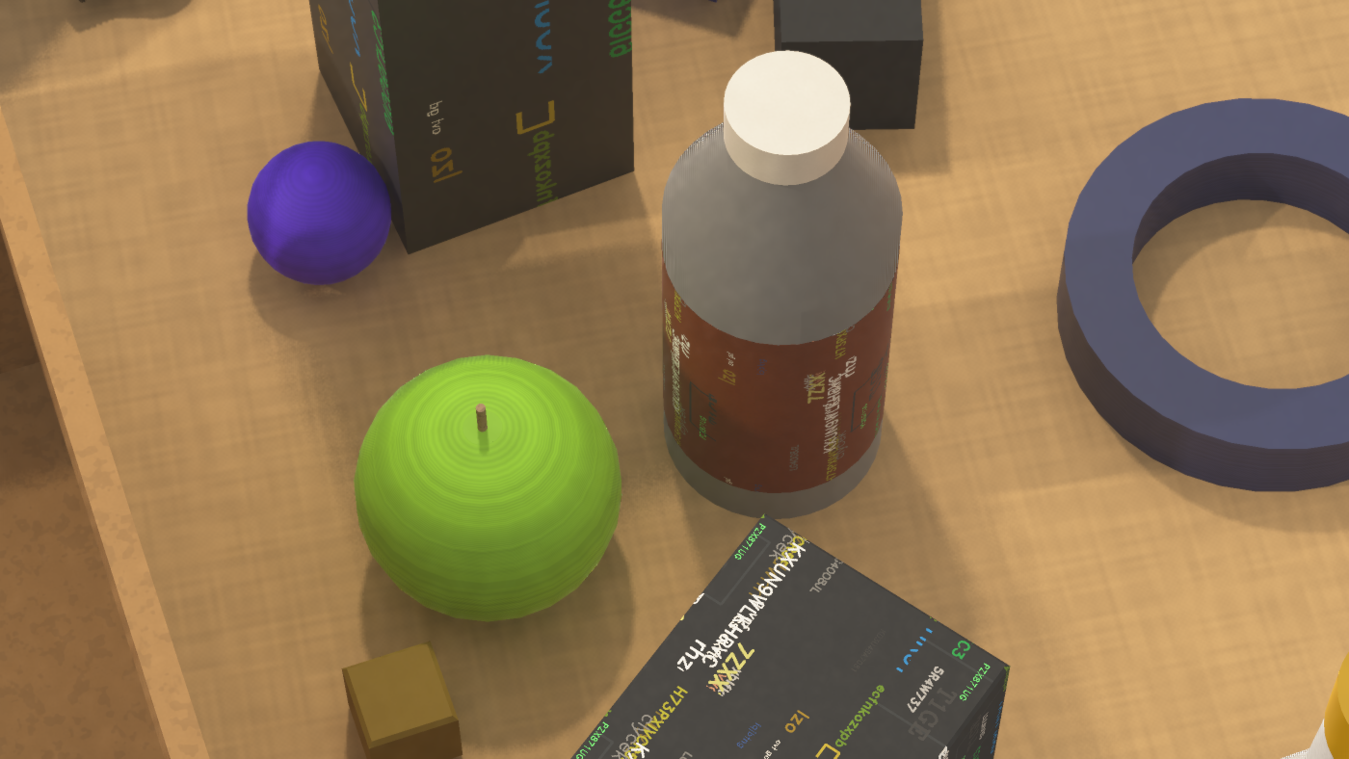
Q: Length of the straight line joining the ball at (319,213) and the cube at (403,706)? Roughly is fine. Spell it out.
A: Six inches
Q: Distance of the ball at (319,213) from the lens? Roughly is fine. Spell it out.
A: Thirty-nine inches
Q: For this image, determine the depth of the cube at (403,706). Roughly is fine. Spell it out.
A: Thirty-seven inches
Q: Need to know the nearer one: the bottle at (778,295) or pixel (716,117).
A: The bottle at (778,295)
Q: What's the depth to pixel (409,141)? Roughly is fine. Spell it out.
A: Thirty-nine inches
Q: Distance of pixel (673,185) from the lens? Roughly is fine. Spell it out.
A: Thirty-six inches
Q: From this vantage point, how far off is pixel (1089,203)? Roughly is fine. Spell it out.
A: Forty inches
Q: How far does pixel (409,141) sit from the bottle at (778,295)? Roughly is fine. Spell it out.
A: Five inches
